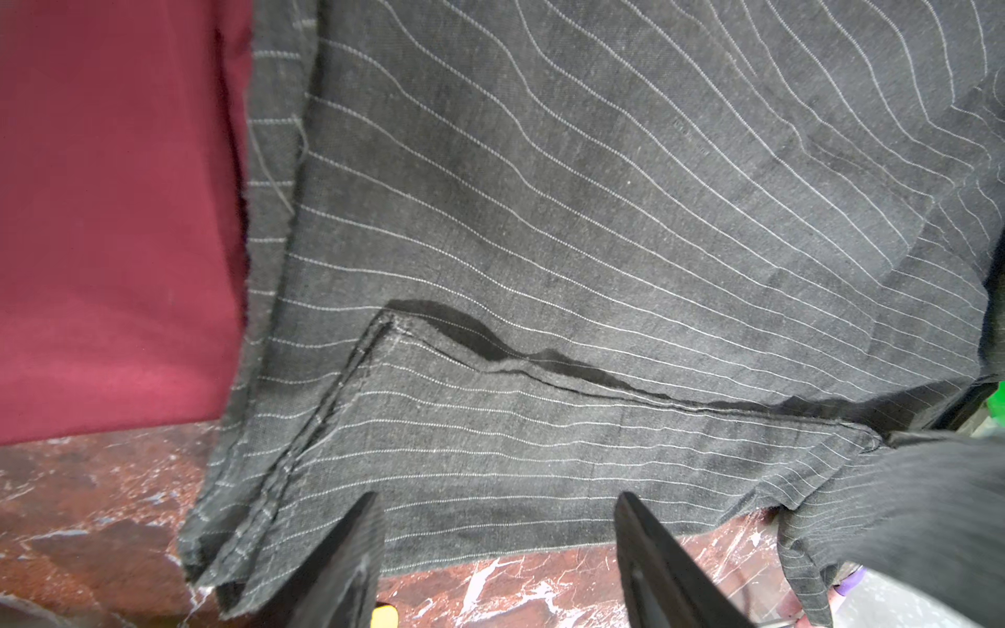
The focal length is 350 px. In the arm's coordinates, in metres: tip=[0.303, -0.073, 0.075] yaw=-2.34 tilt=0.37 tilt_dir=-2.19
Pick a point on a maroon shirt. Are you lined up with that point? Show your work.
Maroon shirt: at (109, 217)
Going straight down, the gripper lands at: (449, 398)
Offset right in the image: about -0.075 m
Offset up in the image: about 0.071 m
Image right, in the arm's axes = (cos(yaw), sin(yaw)) = (cos(-2.34), sin(-2.34)) = (-0.696, -0.718)
Image up, in the arm's axes = (-sin(yaw), cos(yaw)) = (0.718, -0.696)
Move = offset right * image right + offset up * image up = -0.075 * (-0.696, -0.718) + 0.071 * (0.718, -0.696) = (0.103, 0.004) m
New position = tip + move = (0.303, -0.073) + (0.103, 0.004) = (0.406, -0.069) m
Length of the move = sqrt(0.103^2 + 0.004^2) = 0.103 m
Lined up (within 0.02 m)? 0.103 >= 0.02, so no
